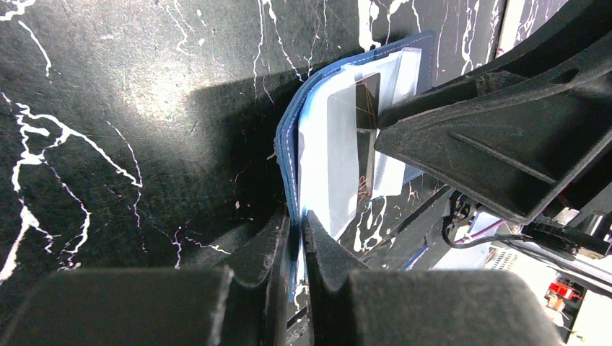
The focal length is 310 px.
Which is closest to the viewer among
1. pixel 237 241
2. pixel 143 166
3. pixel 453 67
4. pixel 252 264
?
pixel 252 264

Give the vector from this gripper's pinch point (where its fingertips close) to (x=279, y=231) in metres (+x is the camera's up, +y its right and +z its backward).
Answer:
(-0.002, -0.005, 0.039)

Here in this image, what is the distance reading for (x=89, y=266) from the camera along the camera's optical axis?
0.363ft

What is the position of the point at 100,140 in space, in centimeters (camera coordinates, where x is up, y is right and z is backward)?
(1.1, -6.4, -9.9)

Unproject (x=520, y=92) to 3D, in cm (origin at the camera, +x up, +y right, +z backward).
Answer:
(3.5, 9.2, -12.9)

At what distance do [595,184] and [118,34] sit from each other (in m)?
0.195

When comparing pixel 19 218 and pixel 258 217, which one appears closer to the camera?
pixel 19 218

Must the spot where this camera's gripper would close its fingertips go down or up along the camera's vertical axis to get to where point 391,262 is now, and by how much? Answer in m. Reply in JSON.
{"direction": "down", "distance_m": 0.071}

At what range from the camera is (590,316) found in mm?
2591

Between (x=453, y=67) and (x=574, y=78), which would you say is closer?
(x=574, y=78)

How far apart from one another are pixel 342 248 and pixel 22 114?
9.7 centimetres

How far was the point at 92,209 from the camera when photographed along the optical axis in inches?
4.11

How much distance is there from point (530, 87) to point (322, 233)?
0.106 meters

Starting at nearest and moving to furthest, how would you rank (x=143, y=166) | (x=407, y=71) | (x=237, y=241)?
1. (x=143, y=166)
2. (x=237, y=241)
3. (x=407, y=71)

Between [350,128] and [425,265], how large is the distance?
0.299 m

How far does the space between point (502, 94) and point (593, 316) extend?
3.621 meters

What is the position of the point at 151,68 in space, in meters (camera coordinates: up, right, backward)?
(0.035, -0.049, -0.101)

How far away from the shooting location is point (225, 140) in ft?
0.429

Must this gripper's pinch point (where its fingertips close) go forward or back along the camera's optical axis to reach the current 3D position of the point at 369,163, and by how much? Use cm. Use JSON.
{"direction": "forward", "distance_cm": 4.9}

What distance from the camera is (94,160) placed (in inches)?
3.92

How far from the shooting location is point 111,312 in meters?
0.031

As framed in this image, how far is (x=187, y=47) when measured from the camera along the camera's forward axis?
0.107m

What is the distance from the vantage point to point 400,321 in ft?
0.100

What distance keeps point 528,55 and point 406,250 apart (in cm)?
23.4

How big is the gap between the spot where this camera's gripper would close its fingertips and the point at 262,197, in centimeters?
2.0

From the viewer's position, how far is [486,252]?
710 millimetres

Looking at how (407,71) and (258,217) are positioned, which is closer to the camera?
(258,217)
